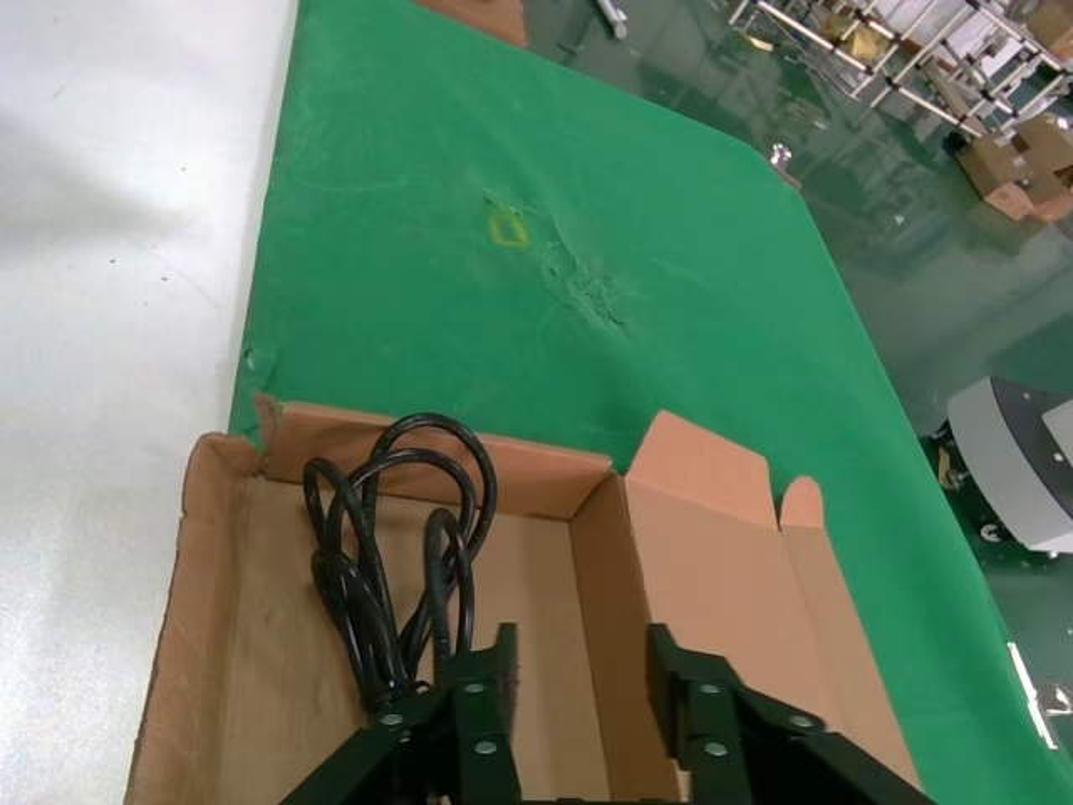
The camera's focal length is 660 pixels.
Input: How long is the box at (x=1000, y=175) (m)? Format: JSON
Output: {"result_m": 0.56}
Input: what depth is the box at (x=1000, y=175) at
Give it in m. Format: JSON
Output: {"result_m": 3.93}
